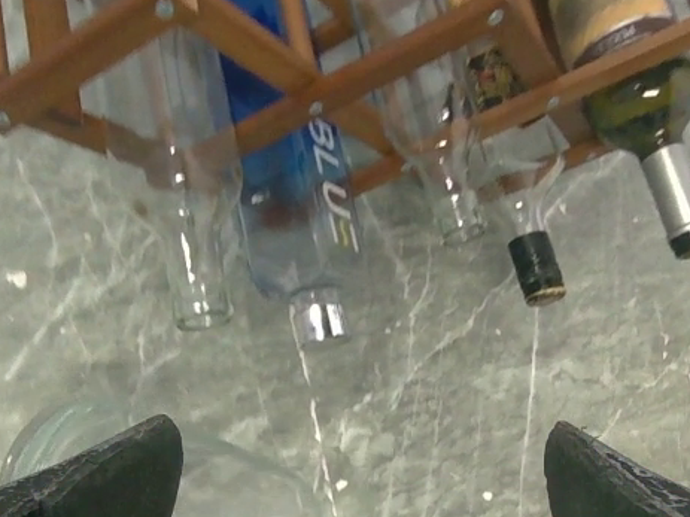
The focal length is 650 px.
Tell me, which is closer to the gripper's fingertips: the bottle at x=641, y=112 or the wine rack at x=23, y=94? the wine rack
right or left: where does the wine rack at x=23, y=94 have to go to get to the label at x=601, y=18? right
Up or down: where is the bottle at x=641, y=112 in the image relative to the label at x=601, y=18? down
